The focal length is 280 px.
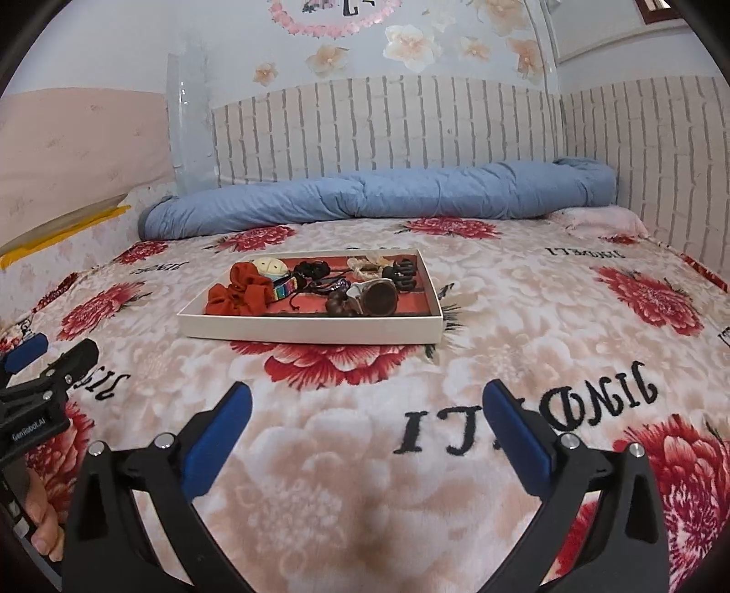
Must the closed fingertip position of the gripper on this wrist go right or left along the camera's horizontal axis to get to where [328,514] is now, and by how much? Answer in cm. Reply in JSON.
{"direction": "left", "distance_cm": 2.4}

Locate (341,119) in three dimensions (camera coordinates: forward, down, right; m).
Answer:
(1.109, -0.835, -0.112)

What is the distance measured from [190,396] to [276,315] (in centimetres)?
16.4

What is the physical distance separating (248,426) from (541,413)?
0.245 m

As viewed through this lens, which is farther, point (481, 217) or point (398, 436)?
point (481, 217)

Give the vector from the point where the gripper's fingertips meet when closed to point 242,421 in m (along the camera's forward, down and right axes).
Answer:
(-0.030, 0.013, -0.051)

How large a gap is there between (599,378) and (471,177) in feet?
2.740

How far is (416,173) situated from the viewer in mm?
933

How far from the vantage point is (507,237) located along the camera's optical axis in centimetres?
63.7

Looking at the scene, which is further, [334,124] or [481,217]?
[334,124]

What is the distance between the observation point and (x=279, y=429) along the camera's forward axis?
201 mm

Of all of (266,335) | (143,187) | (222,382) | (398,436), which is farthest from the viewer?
(143,187)

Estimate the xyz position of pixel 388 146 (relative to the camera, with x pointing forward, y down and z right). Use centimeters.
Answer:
(116.1, -70.5, 10.1)

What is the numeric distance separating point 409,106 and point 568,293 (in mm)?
1132

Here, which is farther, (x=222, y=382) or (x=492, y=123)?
(x=492, y=123)

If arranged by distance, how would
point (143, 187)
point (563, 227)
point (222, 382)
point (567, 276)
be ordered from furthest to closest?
point (143, 187)
point (563, 227)
point (567, 276)
point (222, 382)

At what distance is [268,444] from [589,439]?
0.255 meters

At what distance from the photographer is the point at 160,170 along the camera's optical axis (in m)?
1.015

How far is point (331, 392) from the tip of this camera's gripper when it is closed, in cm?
12.7

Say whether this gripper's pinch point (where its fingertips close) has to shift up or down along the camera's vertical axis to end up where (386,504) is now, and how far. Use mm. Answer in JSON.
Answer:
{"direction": "down", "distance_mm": 90}

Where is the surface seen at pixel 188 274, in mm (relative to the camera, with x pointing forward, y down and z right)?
(548, -56, -405)

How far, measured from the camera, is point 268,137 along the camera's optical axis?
1150 mm

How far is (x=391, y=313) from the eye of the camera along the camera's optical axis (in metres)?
0.325

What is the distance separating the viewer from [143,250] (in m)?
0.871

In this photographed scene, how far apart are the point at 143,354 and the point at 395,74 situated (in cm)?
138.6

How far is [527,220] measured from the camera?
0.838 m

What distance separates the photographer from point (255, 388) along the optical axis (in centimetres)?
24.5
